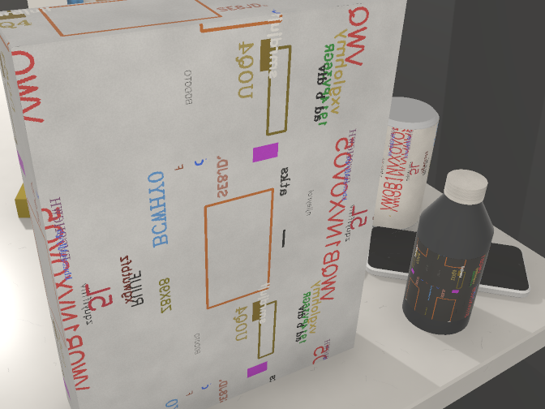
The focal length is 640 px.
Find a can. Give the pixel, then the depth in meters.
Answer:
(405, 163), 0.601 meters

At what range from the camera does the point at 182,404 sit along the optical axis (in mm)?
440

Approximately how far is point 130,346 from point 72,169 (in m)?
0.129

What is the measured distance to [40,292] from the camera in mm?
552

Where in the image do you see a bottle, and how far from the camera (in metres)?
(449, 256), 0.484 metres

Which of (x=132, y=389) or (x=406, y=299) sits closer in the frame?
(x=132, y=389)

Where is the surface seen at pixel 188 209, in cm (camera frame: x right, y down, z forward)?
(-4.7, 0.3, 35.7)

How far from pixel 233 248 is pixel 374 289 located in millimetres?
222

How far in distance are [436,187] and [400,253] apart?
62.5 centimetres

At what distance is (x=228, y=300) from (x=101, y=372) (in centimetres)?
8.8

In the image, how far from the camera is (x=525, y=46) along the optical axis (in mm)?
953

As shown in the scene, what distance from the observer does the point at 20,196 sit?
0.634m

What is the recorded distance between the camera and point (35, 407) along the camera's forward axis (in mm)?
451

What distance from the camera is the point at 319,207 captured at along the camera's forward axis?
409 mm

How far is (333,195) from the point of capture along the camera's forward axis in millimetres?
410

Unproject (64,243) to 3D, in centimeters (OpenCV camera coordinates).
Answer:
(-10.7, 2.0, 32.9)

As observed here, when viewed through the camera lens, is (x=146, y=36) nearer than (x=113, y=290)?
Yes

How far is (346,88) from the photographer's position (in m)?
0.370

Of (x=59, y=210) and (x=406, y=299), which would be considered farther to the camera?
(x=406, y=299)
